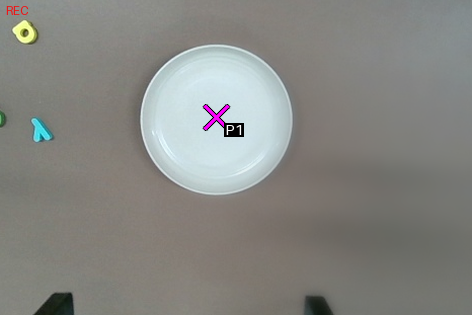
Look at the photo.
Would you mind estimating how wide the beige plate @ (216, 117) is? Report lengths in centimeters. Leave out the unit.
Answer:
20.0
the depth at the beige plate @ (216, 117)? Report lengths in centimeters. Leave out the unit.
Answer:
53.1
